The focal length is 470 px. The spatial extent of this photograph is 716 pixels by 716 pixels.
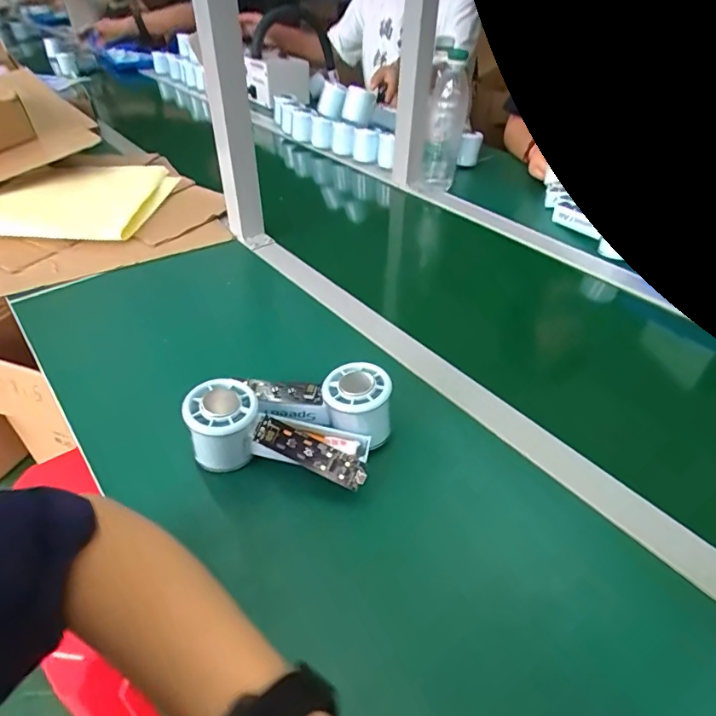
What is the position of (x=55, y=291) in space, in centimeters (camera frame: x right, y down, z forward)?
(-38.4, -8.4, 59.8)

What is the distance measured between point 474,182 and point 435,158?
0.468 ft

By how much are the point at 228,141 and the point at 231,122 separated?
1.23 inches

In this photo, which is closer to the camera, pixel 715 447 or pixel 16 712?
pixel 16 712

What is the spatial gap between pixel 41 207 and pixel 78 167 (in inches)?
3.95

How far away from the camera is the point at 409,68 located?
76.3cm

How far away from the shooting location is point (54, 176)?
0.816m

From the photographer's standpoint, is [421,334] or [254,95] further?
[254,95]

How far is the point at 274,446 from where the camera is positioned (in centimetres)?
37.4

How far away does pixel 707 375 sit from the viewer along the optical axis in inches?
26.38

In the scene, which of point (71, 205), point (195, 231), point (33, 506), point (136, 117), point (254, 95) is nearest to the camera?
point (33, 506)

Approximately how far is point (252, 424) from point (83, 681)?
1.165 ft

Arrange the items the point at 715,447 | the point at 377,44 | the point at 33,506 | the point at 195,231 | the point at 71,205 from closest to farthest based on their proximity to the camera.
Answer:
the point at 33,506, the point at 195,231, the point at 71,205, the point at 715,447, the point at 377,44

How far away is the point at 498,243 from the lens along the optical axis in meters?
0.983

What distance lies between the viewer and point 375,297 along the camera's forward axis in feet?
3.313

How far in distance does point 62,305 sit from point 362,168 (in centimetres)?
63.6

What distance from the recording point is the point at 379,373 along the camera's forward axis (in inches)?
15.93

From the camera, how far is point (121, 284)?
2.112 feet

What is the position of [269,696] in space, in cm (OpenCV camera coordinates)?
(-3.8, 14.6, 20.4)

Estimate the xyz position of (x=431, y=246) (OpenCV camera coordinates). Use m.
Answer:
(0.150, -0.226, 0.956)

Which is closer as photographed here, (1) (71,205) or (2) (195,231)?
(2) (195,231)

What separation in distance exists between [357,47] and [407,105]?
1.233 meters

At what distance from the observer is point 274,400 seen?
416 millimetres
